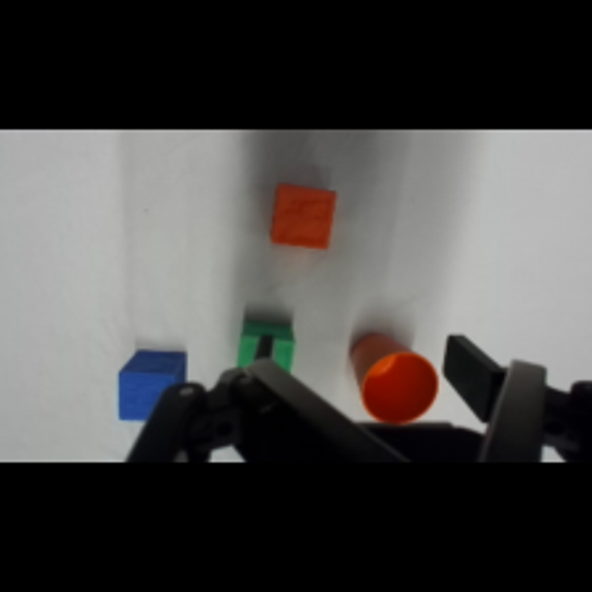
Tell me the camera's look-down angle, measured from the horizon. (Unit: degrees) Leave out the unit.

76

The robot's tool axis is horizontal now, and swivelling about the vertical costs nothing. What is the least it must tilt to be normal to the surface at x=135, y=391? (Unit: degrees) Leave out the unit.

89

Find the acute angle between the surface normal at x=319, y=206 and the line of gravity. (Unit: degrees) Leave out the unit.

5

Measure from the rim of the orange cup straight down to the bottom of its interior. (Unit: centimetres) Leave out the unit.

7.3

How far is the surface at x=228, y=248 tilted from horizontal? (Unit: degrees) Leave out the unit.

0

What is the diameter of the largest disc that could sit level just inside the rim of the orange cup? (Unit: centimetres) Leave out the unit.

7.4

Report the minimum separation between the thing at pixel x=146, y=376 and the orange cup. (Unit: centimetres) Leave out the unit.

18.1

